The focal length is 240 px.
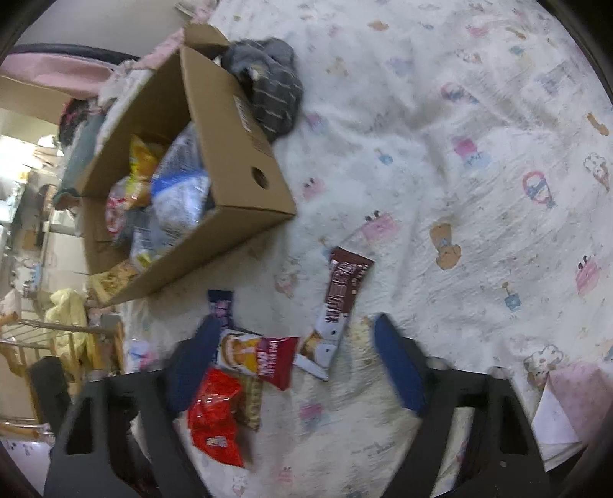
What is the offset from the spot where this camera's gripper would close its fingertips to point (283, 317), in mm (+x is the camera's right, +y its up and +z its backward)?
(-11, -13, -52)

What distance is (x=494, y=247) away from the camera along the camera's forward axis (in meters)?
0.104

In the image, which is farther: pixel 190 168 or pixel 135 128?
pixel 135 128

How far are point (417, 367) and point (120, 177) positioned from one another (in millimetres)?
393

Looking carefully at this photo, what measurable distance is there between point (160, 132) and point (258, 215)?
208 millimetres

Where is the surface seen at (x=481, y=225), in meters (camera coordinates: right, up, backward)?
(0.112, 0.018, -0.110)

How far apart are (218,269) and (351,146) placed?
168 millimetres

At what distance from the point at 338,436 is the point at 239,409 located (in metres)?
0.093

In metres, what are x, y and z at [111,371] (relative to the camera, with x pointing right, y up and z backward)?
(-1.547, -0.968, -1.330)

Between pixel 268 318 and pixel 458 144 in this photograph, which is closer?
pixel 458 144

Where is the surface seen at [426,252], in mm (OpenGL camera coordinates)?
(78, 2, -128)

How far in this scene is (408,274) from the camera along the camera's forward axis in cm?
13.1

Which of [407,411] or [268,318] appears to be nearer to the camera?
[407,411]

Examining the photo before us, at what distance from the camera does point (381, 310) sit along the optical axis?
13.5cm

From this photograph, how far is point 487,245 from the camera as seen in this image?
10.7 cm

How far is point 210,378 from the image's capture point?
172 millimetres

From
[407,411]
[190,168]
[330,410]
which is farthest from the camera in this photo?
[190,168]

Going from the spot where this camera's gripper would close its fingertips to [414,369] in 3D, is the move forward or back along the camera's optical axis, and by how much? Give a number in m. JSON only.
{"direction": "back", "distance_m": 0.061}

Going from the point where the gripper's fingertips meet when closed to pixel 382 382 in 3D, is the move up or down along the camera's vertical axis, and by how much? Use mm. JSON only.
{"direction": "down", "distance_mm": 42}

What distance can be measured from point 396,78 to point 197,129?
0.166 m

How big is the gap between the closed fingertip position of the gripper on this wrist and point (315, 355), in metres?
0.035

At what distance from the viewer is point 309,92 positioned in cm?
20.2

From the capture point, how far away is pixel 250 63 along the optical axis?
18.7 cm

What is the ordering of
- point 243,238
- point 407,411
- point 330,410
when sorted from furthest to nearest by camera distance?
1. point 243,238
2. point 330,410
3. point 407,411

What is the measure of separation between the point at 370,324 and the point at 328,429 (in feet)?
0.282

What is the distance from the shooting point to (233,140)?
0.504ft

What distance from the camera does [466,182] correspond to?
11.6 centimetres
